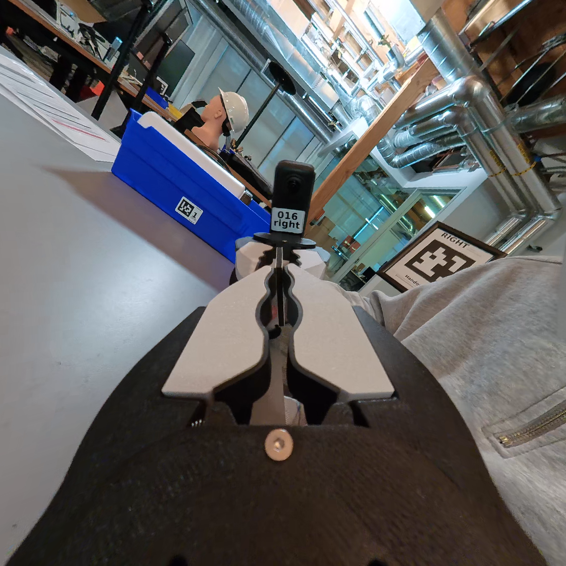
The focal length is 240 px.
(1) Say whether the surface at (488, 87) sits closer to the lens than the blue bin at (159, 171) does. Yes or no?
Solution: No.
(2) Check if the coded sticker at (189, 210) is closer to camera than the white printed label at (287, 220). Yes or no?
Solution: No.
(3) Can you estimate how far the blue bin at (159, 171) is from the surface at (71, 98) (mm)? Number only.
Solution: 3352
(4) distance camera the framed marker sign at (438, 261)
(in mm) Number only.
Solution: 837
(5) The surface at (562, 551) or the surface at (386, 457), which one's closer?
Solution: surface at (386, 457)
